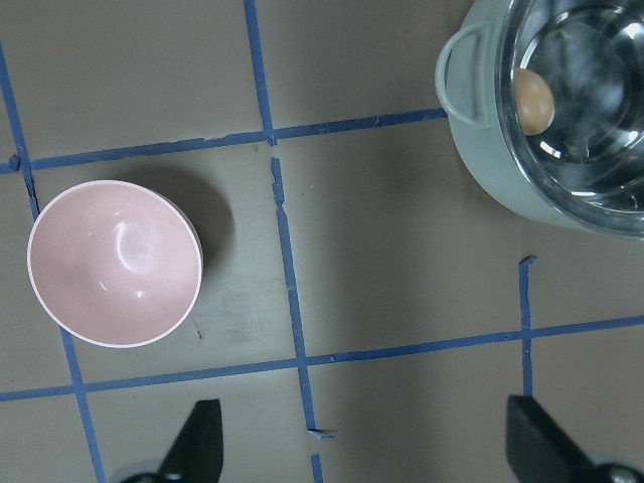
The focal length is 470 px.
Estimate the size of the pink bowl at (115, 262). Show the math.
Real size ≈ 14.3 cm
Edge pixels: (114, 181), (114, 346)
Apparent size = 346 − 181 = 165 px
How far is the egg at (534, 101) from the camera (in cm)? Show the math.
Real size ≈ 4.9 cm
Edge pixels: (533, 72), (536, 134)
Apparent size = √((536 − 533)² + (134 − 72)²) = 62 px
Distance = focal length × real size / apparent size = 470 × 4.9 / 62 = 37.1 cm
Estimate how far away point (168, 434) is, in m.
0.509
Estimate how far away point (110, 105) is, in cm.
44.2
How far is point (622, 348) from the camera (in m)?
0.497
